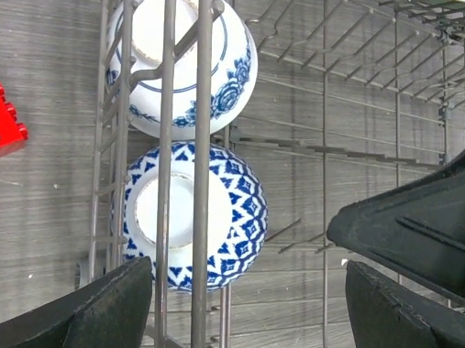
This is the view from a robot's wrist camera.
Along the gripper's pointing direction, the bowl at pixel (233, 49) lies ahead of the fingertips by 17.7 centimetres.
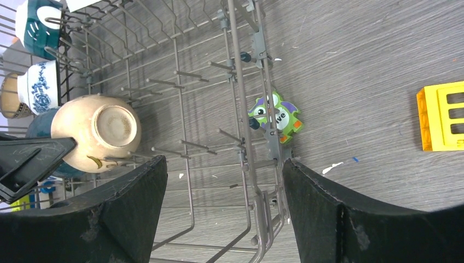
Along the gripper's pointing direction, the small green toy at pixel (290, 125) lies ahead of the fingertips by 12.0 centimetres.
